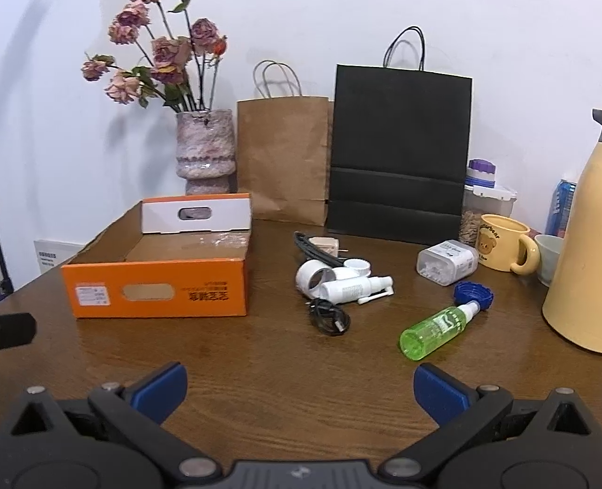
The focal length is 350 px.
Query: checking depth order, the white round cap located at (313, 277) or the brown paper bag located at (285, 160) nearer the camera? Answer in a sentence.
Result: Weighing the white round cap located at (313, 277) against the brown paper bag located at (285, 160) for camera distance, the nearer is the white round cap.
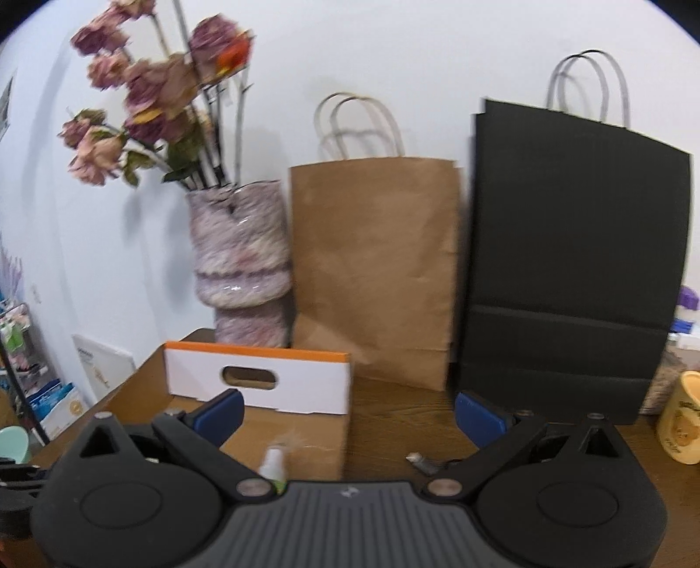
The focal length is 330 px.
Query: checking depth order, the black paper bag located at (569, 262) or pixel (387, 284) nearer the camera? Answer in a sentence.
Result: Weighing the black paper bag located at (569, 262) against pixel (387, 284) for camera distance, the nearer is the black paper bag located at (569, 262).
